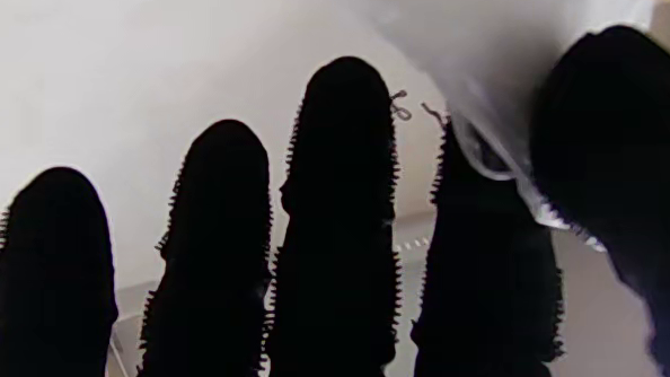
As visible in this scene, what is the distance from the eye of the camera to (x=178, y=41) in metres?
0.573

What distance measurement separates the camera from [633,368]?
33.95 inches

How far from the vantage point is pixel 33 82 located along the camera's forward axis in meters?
0.549

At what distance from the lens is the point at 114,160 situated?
23.93 inches

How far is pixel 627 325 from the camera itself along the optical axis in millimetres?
819

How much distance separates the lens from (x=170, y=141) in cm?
61.6

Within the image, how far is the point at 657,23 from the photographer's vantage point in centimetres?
64.4
